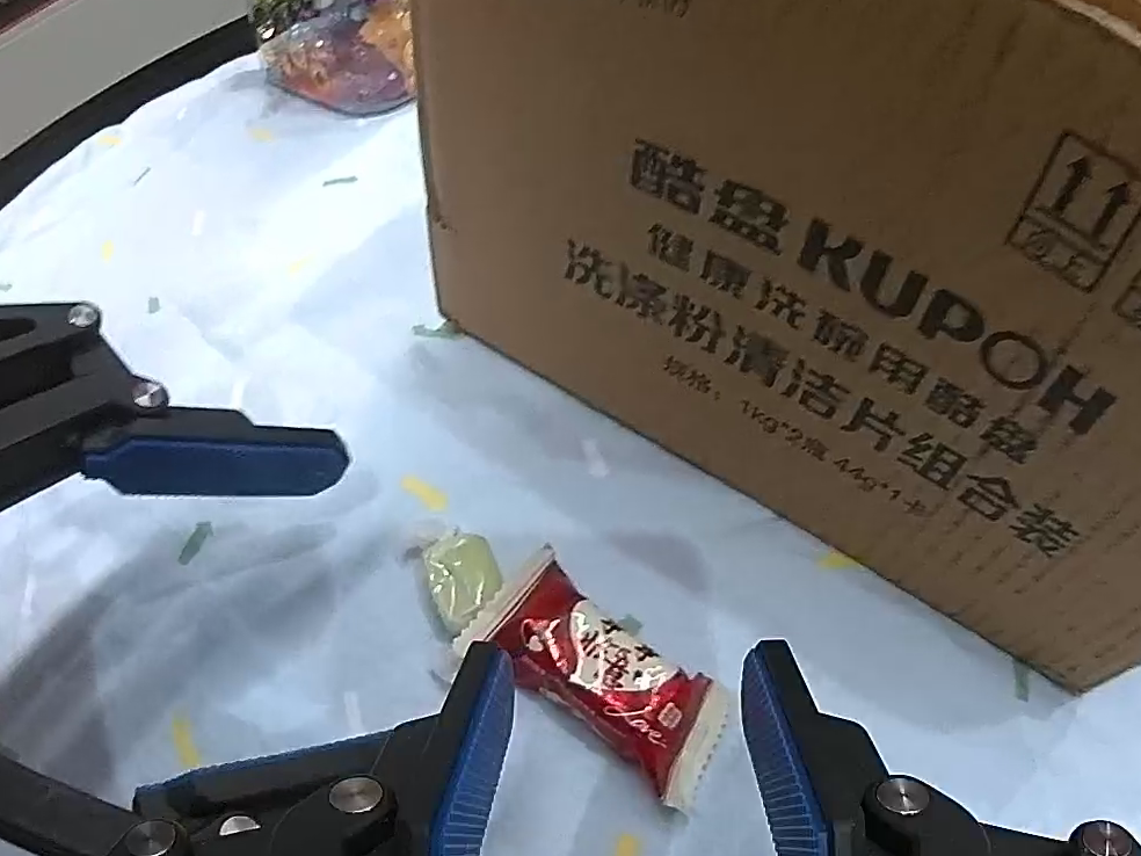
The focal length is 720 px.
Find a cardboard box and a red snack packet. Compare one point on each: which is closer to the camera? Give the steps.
Cardboard box: at (851, 185), depth ≈ 11.2 cm
Red snack packet: at (659, 713), depth ≈ 15.0 cm
Compare the depths: 11.2 < 15.0
Closer: cardboard box
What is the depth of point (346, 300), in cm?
23.1
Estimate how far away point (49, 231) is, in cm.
24.9
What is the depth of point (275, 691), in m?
0.157
